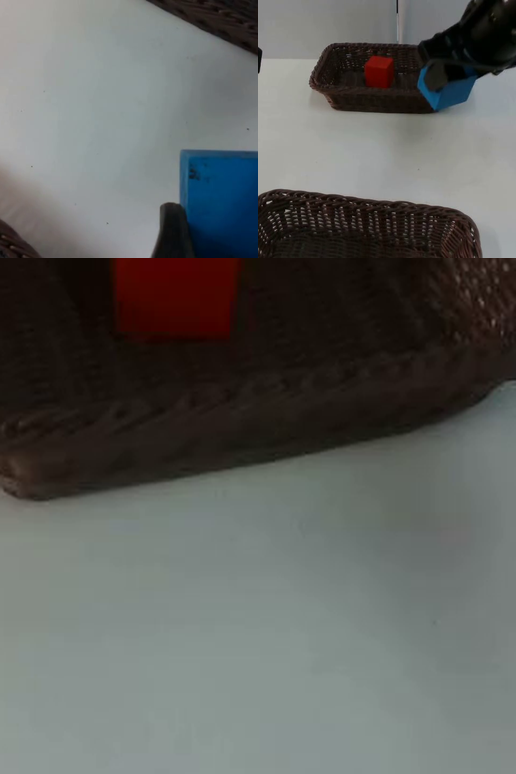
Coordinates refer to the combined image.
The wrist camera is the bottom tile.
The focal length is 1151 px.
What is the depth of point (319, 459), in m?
0.514
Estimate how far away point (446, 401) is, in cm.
50.2
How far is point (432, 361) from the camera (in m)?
0.456
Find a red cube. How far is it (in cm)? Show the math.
Position in the image: (174, 272)
Edges: (112, 275), (238, 275)
Span in the image = 238 - 112 = 126 px
Actual span ≈ 5.2 cm
Depth = focal length × actual span / span in the image = 1151 × 5.2 / 126 = 47.5 cm
